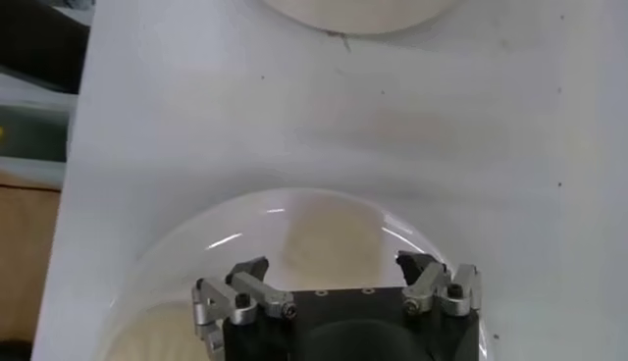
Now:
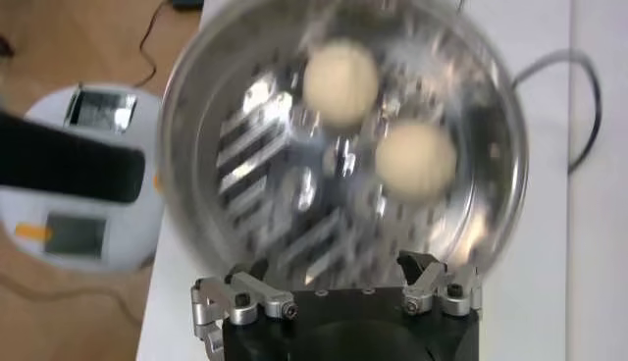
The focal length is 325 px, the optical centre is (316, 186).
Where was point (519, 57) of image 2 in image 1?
out of view
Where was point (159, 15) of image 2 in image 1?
out of view
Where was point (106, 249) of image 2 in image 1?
[73, 150]
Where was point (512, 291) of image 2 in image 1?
out of view
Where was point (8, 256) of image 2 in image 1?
out of view
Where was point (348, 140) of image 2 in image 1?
out of view
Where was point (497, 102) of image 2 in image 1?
out of view
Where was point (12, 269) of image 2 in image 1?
out of view
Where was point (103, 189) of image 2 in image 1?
[63, 72]
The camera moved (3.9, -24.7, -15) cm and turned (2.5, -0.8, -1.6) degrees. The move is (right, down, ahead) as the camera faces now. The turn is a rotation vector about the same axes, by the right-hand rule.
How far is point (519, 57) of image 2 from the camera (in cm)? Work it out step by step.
In image 1: out of view, so can't triangulate
Depth by eye ≈ 50.2 cm
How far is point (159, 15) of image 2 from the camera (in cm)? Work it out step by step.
In image 1: out of view, so can't triangulate
Depth by eye ≈ 128.1 cm
